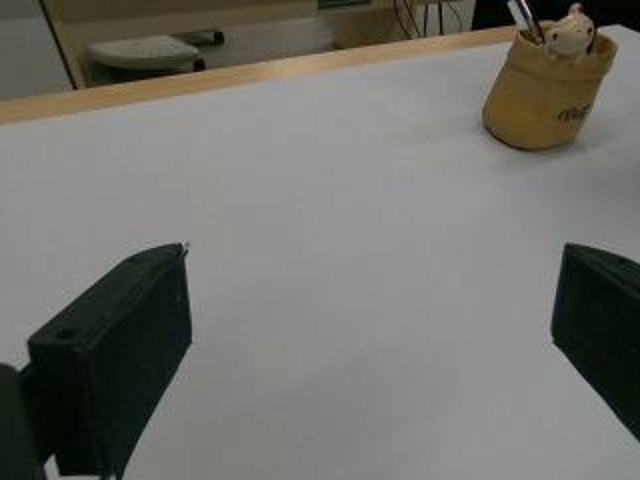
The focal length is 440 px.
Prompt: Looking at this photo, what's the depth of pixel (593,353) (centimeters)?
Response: About 8.3 cm from the camera.

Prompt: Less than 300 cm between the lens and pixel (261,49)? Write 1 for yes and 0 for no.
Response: 1

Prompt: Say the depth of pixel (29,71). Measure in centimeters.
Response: It's about 119.9 cm away.

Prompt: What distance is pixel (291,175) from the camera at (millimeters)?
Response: The depth is 321 mm.

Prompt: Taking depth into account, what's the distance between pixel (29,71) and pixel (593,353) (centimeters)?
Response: Somewhere around 148.8 cm.

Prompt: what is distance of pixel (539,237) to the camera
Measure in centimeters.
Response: Roughly 27.9 cm.

